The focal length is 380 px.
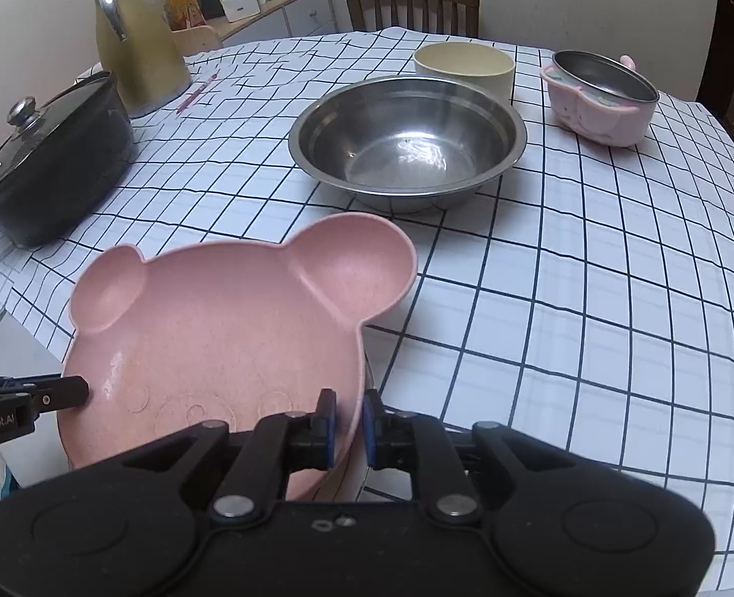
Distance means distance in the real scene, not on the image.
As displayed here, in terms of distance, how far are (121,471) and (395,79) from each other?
371mm

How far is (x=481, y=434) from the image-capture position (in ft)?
0.275

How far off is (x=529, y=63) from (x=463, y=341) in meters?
0.472

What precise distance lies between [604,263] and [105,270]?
35.1cm

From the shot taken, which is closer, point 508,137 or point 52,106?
point 508,137

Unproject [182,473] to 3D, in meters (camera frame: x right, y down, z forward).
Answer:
(-0.035, 0.034, 0.061)

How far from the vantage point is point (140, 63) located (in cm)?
44.8

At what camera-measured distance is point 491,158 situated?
0.944ft

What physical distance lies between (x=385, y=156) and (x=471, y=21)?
0.876 m

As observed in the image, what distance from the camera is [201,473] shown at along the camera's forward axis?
0.066 m

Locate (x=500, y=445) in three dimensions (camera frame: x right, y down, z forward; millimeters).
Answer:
(30, 33, 77)

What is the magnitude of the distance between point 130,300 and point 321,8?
1214 mm

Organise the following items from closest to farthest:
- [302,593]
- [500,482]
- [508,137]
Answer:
1. [302,593]
2. [500,482]
3. [508,137]

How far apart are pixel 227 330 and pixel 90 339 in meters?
0.093

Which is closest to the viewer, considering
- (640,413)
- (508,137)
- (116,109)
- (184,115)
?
(640,413)

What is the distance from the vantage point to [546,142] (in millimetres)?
328

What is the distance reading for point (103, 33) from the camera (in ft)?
1.234

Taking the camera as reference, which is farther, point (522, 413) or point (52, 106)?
point (52, 106)

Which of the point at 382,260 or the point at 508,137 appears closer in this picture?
the point at 382,260

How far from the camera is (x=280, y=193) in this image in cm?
32.4

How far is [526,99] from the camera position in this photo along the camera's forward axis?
380 millimetres

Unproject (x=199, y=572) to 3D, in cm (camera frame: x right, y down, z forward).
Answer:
(-2.3, 3.8, 3.9)

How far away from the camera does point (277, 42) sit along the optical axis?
578 mm
